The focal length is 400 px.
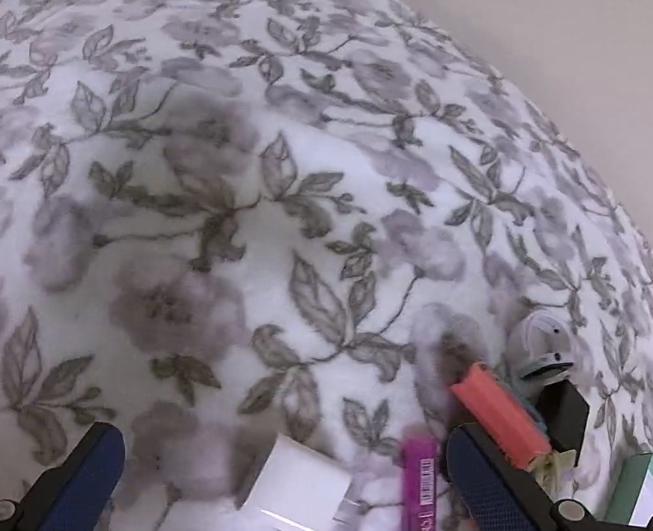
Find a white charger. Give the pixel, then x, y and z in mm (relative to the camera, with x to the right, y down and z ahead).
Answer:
(295,484), at (-12, 96, 156)

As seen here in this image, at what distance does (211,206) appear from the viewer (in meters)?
0.229

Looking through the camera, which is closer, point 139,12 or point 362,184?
point 362,184

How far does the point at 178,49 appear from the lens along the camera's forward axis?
28.3 centimetres

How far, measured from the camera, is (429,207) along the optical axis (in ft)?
0.932

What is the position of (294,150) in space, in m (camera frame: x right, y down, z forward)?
(-0.021, -0.079, 0.263)

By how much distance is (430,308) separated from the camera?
0.248 metres

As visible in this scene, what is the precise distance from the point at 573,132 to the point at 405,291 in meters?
0.377

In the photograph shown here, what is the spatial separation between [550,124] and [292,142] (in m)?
0.358

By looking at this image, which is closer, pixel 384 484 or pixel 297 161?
pixel 384 484

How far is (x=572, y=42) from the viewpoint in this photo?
36.5 cm

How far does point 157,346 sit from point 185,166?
4.55 inches

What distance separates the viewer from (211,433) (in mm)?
177

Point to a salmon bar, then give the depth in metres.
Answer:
(498, 417), 0.190 metres

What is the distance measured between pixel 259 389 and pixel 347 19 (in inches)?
15.09

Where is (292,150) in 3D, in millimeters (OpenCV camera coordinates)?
(-22, -78, 263)

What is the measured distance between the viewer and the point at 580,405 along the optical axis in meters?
0.231

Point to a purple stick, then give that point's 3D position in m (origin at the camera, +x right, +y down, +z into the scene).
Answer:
(419, 507), at (0.054, 0.128, 0.183)

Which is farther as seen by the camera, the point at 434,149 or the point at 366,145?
the point at 434,149

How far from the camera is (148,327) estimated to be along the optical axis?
18.8cm
